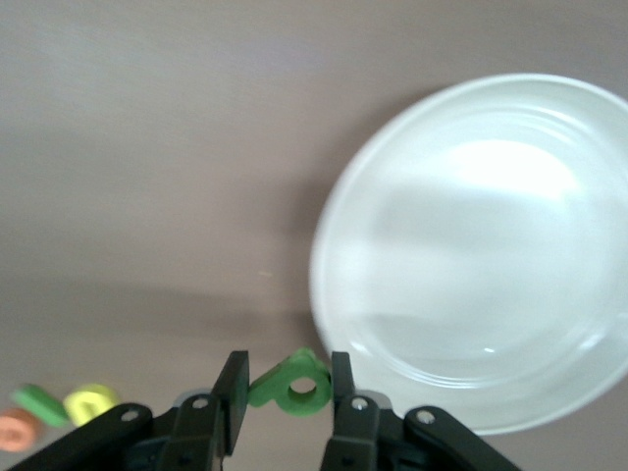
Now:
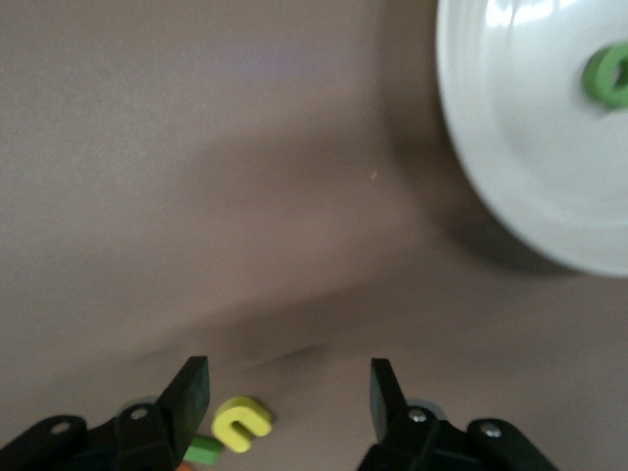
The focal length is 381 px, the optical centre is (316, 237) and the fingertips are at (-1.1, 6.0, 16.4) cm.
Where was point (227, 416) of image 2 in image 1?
[81, 397]
